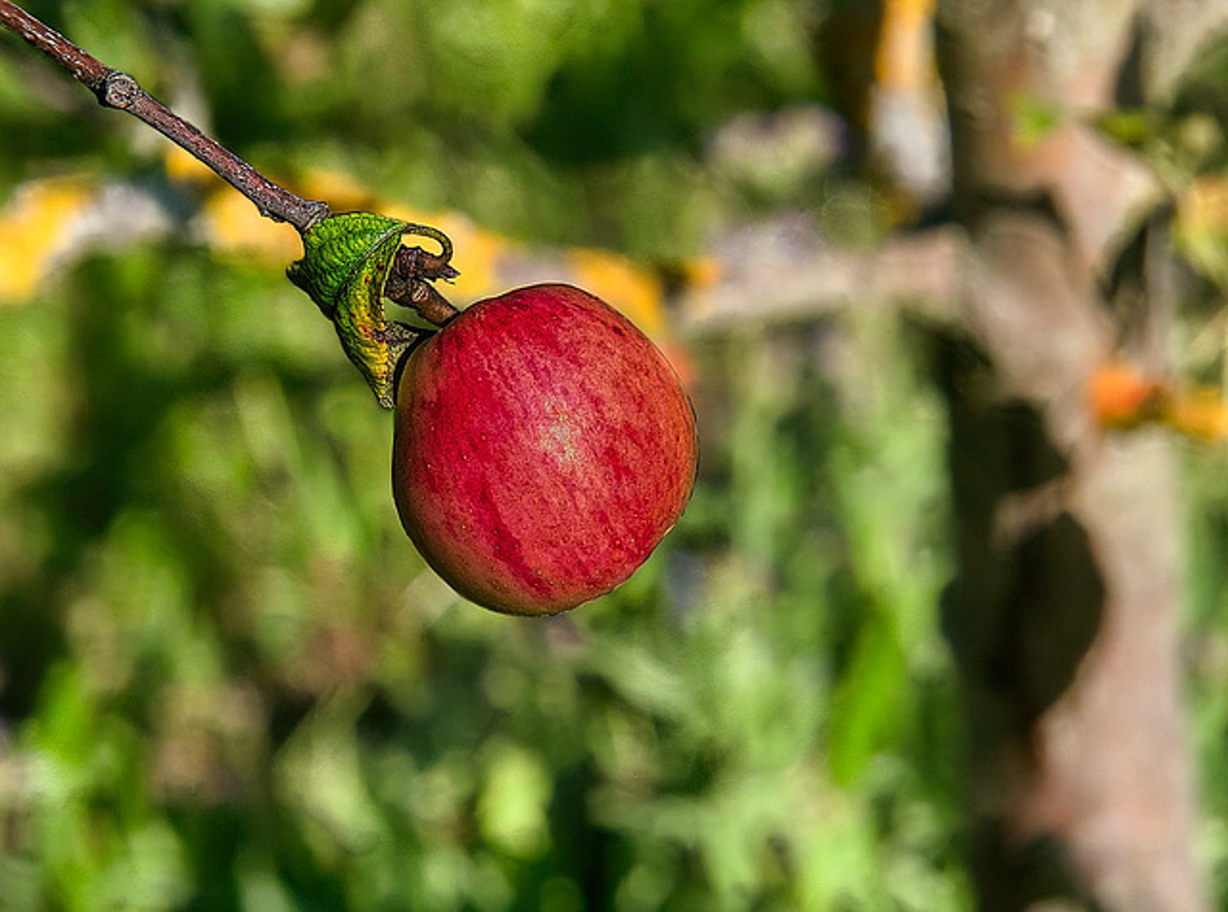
Judging from the image, how far is the green leaf located at x=355, y=290 from the red apple located at x=540, y=450, in centimetres?
4.9 centimeters.
I want to know how far point x=614, y=517 is from the camera. (Unit: centimetres)
41.8 centimeters.
From where this photo was taken, how far away is the green leaf located at x=355, y=290, in centimetres?
38.7 centimeters.
Would you say the red apple located at x=540, y=450 sits under 60 centimeters away from the camera? Answer yes or no.
Yes.
Quick one: depth of point x=590, y=361, in centimetres?
41.5 centimeters.
depth from camera for point x=373, y=335
(Unit: centimetres)
40.5 centimeters.
